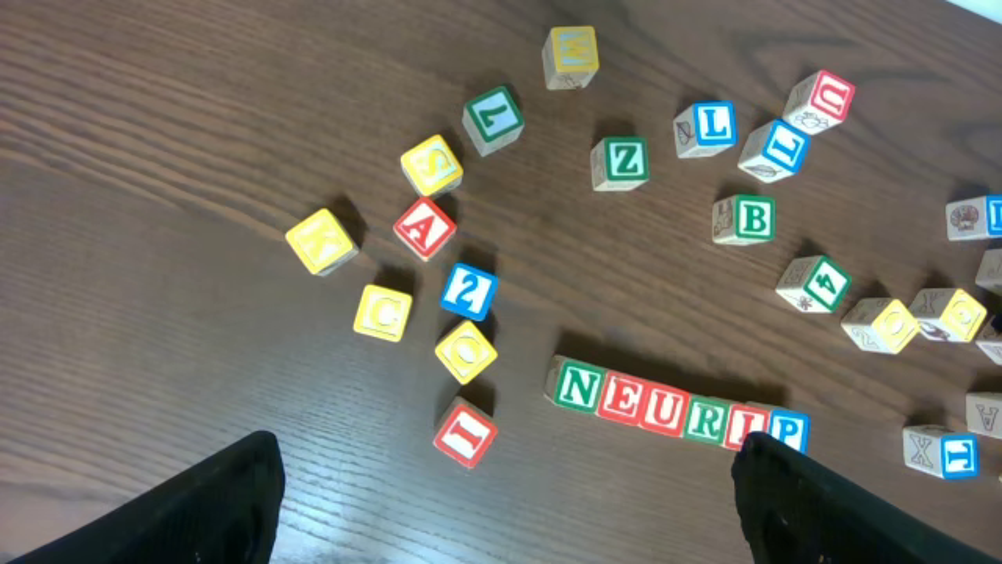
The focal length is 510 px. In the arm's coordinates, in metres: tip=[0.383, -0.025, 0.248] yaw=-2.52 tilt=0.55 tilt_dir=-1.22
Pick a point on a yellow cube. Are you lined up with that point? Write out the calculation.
Yellow cube: pixel (464, 351)
Spot straight below the gripper: (444, 361)
Gap right in the image ≈ 0.013 m
Gap up in the image ≈ 0.006 m
Image right, in the arm's axes = (cos(yaw), sin(yaw)) = (cos(-2.52), sin(-2.52)) = (-0.813, -0.582)
Image up, in the arm's axes = (-sin(yaw), cos(yaw)) = (0.582, -0.813)
Move = gap right × image right + gap up × image up = 0.013 × (-0.813, -0.582) + 0.006 × (0.582, -0.813) = (-0.007, -0.012) m
Goal = tip + move = (0.383, -0.025) + (-0.007, -0.012) = (0.376, -0.037) m
Distance to move = √((-0.007)² + (-0.012)²) = 0.014 m
Lined up (within 0.02 m)? 0.014 < 0.02, so yes
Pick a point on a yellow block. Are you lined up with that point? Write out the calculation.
Yellow block: pixel (384, 306)
Spot straight below the gripper: (444, 361)
Gap right in the image ≈ -0.038 m
Gap up in the image ≈ 0.033 m
Image right, in the arm's axes = (cos(yaw), sin(yaw)) = (cos(-2.52), sin(-2.52)) = (-0.813, -0.582)
Image up, in the arm's axes = (-sin(yaw), cos(yaw)) = (0.582, -0.813)
Move = gap right × image right + gap up × image up = -0.038 × (-0.813, -0.582) + 0.033 × (0.582, -0.813) = (0.050, -0.005) m
Goal = tip + move = (0.383, -0.025) + (0.050, -0.005) = (0.433, -0.030) m
Distance to move = √(0.050² + (-0.005)²) = 0.050 m
Lined up (within 0.02 m)? 0.050 ≥ 0.02, so no
